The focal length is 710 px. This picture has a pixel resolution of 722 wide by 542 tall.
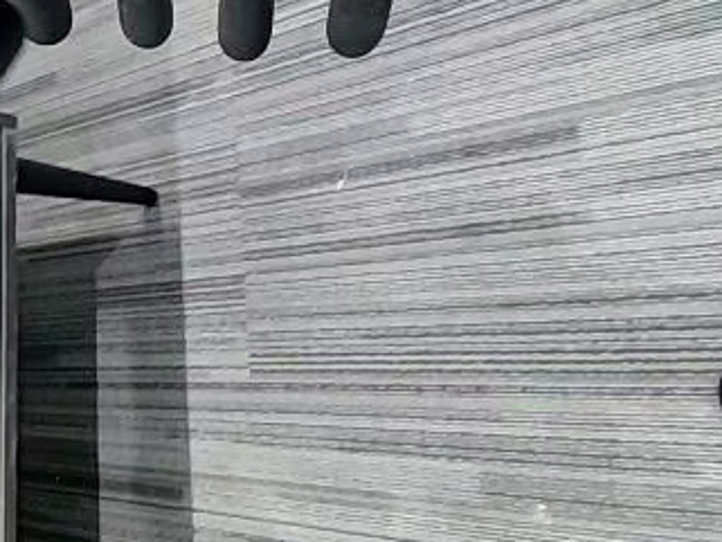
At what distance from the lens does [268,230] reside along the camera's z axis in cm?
70.8

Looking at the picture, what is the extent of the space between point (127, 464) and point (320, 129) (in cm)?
42.7

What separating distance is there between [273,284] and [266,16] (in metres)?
0.540

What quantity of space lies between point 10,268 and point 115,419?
0.286m

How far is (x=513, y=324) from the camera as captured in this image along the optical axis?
616 millimetres

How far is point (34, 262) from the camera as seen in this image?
847 millimetres

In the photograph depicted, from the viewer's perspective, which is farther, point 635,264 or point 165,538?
point 165,538

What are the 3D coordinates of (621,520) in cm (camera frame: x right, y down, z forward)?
(17.9, 17.6, 58.7)

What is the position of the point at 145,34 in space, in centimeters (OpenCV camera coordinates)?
(-5.5, -6.1, 17.2)

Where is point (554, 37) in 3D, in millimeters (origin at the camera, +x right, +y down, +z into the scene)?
(151, -190, 608)

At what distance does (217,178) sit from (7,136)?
23.2 centimetres

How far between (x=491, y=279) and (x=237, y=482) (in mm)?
320

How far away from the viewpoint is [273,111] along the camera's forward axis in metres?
0.707

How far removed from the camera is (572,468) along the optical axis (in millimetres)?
599

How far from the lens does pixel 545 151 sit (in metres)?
0.609

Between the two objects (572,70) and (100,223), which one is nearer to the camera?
(572,70)

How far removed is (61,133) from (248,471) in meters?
0.471

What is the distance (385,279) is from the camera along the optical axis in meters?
0.659

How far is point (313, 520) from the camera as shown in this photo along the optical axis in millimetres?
686

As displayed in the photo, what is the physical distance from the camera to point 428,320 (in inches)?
25.31

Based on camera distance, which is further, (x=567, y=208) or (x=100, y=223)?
(x=100, y=223)
